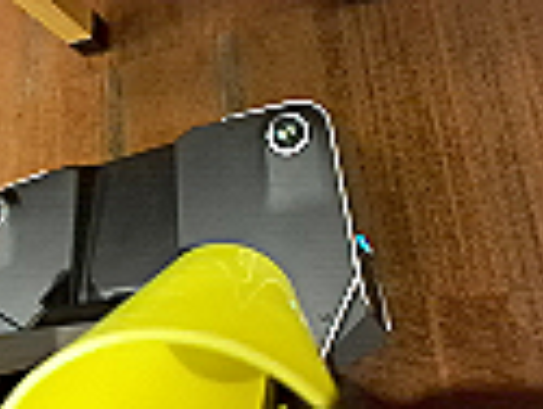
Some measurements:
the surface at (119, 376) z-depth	12 centimetres.
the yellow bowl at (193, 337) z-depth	9 centimetres.
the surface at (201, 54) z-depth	91 centimetres.
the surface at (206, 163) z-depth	56 centimetres.
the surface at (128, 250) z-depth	57 centimetres.
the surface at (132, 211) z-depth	59 centimetres.
